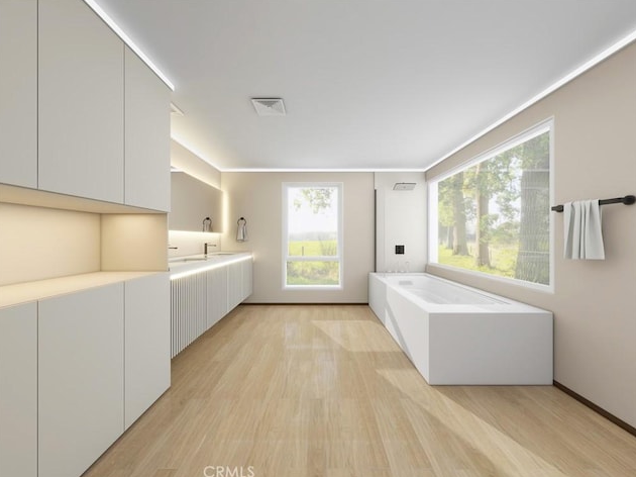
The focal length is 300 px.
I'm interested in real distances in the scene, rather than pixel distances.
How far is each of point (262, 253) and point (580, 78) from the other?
4.62m

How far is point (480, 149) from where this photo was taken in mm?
3695

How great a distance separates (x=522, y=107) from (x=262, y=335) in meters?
3.71

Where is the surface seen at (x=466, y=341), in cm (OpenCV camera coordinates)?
(125, 86, 254)

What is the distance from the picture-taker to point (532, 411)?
213cm

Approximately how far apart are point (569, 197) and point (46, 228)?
3.65 metres

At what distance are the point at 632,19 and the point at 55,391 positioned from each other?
140 inches

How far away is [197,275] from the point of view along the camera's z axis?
3239 millimetres

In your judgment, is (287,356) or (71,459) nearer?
(71,459)

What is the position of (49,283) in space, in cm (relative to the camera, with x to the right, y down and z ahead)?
(-148, 25, 167)

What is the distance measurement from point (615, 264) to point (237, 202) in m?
4.95

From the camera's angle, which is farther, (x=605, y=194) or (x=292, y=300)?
(x=292, y=300)

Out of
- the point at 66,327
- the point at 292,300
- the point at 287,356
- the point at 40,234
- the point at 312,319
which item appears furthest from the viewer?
the point at 292,300

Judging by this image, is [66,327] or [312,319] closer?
[66,327]

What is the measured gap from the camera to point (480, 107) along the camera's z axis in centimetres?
287

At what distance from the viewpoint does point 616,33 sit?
73.1 inches

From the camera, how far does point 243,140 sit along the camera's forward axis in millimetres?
3807

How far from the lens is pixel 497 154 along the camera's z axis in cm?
348

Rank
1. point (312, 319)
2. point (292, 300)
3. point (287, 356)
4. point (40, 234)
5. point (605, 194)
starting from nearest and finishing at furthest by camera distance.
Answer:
1. point (40, 234)
2. point (605, 194)
3. point (287, 356)
4. point (312, 319)
5. point (292, 300)

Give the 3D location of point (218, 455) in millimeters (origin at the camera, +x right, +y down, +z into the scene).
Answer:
(-555, 1211, 1689)

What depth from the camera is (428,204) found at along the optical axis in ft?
18.0

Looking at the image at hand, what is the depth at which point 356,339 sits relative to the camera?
3.66 m

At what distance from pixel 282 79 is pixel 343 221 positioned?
133 inches
